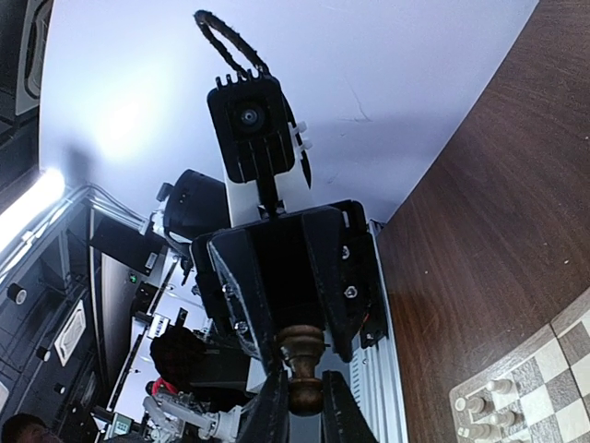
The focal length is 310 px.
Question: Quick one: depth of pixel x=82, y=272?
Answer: about 313.1 cm

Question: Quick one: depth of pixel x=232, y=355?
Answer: about 149.0 cm

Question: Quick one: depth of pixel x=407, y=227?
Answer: about 58.3 cm

